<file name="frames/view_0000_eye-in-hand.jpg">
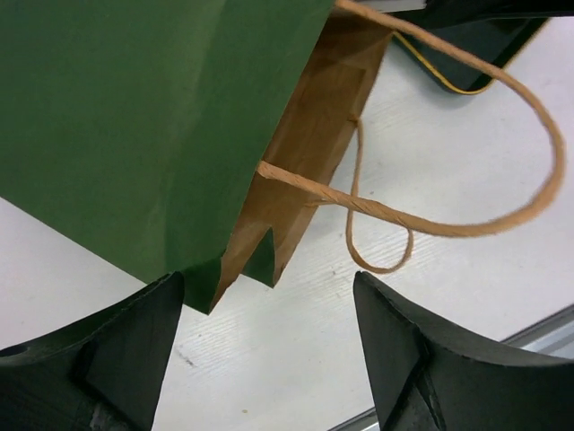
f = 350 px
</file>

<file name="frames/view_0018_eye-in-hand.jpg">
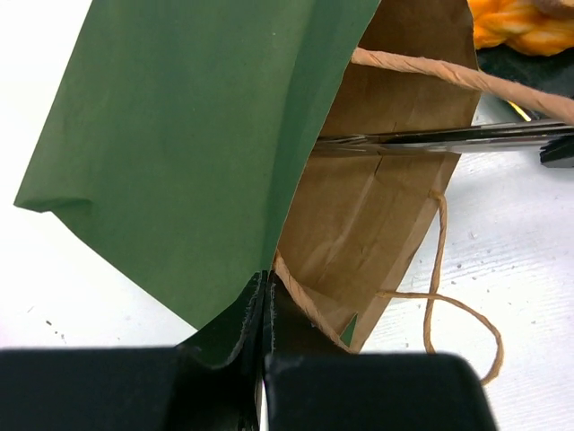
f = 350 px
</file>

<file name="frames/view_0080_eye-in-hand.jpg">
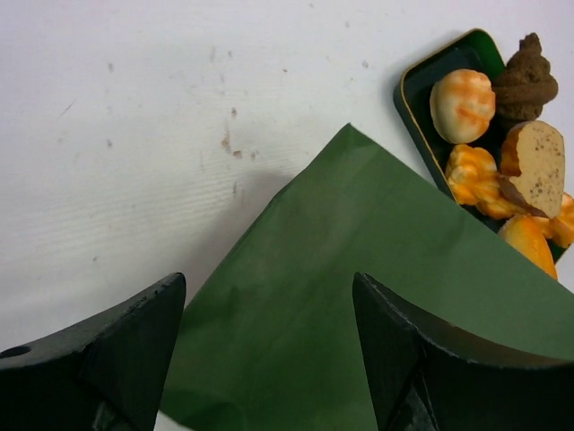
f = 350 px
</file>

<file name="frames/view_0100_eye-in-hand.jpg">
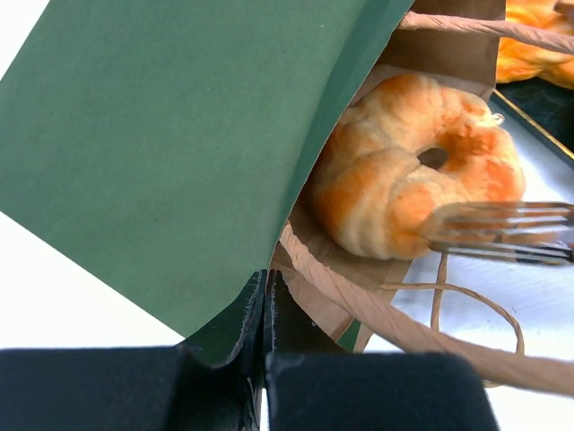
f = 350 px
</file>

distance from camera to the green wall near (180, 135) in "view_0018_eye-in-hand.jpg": 20 centimeters
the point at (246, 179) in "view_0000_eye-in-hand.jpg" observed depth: 15 centimeters
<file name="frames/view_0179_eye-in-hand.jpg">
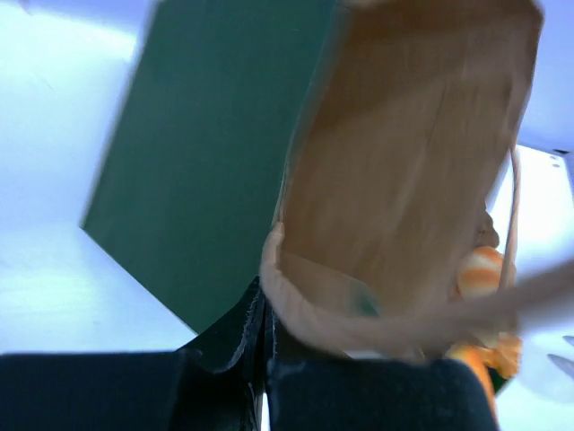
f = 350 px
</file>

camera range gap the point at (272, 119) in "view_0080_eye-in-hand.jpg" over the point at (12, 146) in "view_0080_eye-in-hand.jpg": 8 centimeters
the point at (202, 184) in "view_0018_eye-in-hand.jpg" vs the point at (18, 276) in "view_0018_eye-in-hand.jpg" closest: The point at (202, 184) in "view_0018_eye-in-hand.jpg"
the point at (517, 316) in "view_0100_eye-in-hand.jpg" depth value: 23 centimeters
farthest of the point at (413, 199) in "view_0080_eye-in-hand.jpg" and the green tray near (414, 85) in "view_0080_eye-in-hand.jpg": The green tray near (414, 85) in "view_0080_eye-in-hand.jpg"
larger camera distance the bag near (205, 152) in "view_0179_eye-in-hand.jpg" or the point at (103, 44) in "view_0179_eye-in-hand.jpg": The point at (103, 44) in "view_0179_eye-in-hand.jpg"
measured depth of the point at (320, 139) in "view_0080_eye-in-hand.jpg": 35 centimeters
